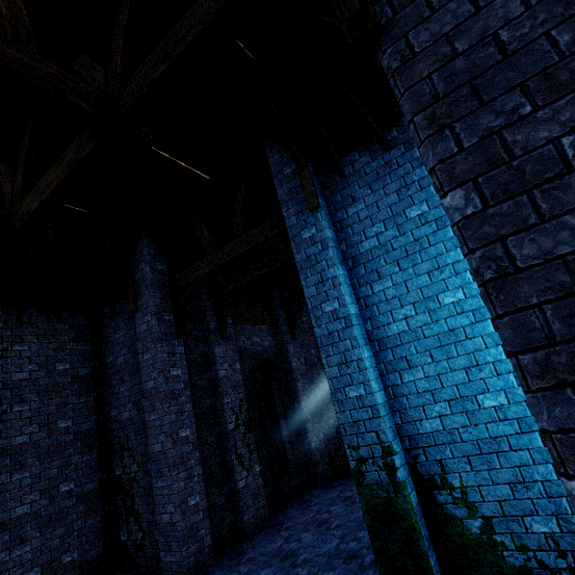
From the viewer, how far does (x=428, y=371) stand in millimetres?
5057

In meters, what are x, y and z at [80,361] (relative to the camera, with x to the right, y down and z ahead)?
(-6.10, 2.20, 10.05)

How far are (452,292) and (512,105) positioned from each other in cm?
364

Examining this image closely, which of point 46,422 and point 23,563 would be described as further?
point 46,422

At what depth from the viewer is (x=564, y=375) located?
1519 mm

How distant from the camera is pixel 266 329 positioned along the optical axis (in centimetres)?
1291

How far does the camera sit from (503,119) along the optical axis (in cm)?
181

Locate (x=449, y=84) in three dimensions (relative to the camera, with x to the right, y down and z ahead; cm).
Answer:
(99, -123, 201)

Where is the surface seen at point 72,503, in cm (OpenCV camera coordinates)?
(-546, 552, 861)

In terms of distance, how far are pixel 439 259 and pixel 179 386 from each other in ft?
22.3

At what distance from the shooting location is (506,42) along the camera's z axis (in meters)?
1.86

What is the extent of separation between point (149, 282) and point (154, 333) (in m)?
1.40

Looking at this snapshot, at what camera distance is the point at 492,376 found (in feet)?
15.0

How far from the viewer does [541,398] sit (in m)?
1.56

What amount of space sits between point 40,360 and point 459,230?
1089 cm

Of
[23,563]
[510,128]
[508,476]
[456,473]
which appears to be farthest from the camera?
[23,563]

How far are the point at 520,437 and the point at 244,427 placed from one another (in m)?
7.29

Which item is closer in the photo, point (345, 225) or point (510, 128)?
point (510, 128)

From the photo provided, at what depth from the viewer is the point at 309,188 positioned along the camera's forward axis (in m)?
6.33

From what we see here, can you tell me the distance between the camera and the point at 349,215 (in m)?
6.19

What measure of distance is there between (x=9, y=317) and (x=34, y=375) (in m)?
1.68

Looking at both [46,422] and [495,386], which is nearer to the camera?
[495,386]

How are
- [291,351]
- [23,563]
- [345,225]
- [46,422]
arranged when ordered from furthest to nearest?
1. [291,351]
2. [46,422]
3. [23,563]
4. [345,225]
